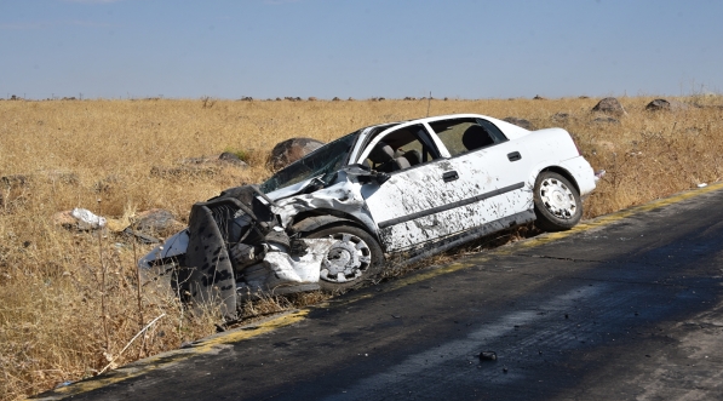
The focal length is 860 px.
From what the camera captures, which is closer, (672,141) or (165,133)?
(672,141)

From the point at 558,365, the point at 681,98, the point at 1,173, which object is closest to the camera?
the point at 558,365

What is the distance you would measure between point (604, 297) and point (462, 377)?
222 centimetres

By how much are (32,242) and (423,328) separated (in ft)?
18.9

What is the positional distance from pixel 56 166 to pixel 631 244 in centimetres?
1062

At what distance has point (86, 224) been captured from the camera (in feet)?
37.5

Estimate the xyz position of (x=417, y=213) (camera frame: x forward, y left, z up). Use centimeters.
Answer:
(832, -54, -13)

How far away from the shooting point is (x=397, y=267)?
8180 millimetres

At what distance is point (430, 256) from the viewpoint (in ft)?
27.7

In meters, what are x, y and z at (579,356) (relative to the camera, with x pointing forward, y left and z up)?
(5.41, -1.38, -0.99)

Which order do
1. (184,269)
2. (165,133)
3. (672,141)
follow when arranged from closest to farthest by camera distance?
(184,269)
(672,141)
(165,133)

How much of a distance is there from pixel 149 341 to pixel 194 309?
0.74 metres

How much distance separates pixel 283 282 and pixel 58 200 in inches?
253

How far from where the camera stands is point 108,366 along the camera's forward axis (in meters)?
5.92

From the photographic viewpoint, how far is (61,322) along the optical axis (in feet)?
20.7

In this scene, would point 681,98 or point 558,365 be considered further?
point 681,98

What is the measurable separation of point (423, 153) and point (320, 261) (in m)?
2.07

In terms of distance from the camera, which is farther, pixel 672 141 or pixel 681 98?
pixel 681 98

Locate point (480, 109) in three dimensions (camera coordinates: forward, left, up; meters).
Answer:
(42.14, -5.86, 4.48)

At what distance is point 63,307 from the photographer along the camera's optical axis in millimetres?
6549

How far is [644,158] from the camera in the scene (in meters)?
15.3

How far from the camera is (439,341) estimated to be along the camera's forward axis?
5965mm

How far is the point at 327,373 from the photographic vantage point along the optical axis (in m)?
5.41
